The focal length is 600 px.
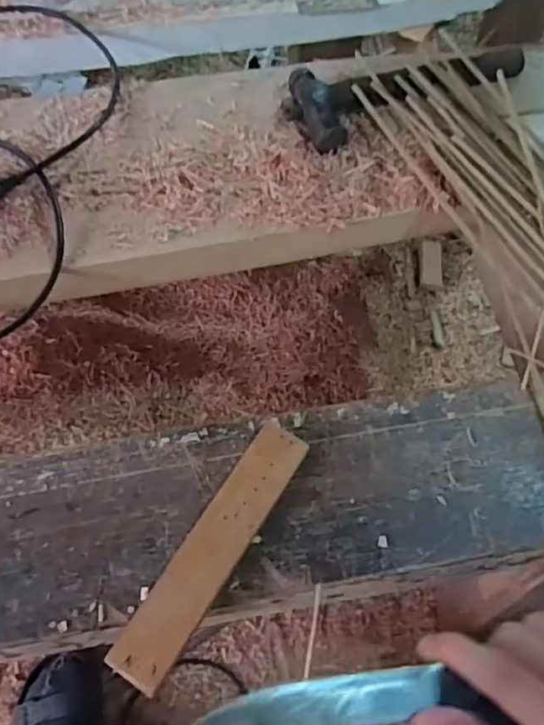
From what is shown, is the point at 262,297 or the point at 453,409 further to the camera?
the point at 262,297

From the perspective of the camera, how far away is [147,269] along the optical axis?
54.4cm

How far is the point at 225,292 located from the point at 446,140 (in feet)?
1.769

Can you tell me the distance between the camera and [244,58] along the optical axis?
159.1cm

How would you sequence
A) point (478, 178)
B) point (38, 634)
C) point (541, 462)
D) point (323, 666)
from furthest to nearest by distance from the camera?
1. point (323, 666)
2. point (478, 178)
3. point (541, 462)
4. point (38, 634)

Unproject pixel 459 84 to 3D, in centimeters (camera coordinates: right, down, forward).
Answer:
(19.2, -28.4, 61.8)

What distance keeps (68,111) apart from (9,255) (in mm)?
185

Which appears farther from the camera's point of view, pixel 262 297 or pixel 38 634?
pixel 262 297

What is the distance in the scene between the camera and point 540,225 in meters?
0.507

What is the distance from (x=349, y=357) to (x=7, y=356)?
52.9 cm

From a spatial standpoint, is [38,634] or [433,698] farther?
[38,634]

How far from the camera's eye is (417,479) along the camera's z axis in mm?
415

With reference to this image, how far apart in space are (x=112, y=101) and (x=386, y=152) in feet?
0.952

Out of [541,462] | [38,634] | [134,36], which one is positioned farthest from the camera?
[134,36]

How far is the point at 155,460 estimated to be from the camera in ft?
1.385

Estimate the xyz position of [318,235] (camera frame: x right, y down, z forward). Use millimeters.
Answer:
(45, -122, 573)

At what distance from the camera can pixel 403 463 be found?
1.383 ft

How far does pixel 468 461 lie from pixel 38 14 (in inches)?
27.94

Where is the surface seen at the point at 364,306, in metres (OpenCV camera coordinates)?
(0.166, -0.101, 1.079)

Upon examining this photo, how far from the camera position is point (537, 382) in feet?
1.481

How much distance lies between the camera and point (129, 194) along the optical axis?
1.899ft

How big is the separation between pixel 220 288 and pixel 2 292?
0.533 m

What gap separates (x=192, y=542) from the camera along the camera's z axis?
1.247 feet
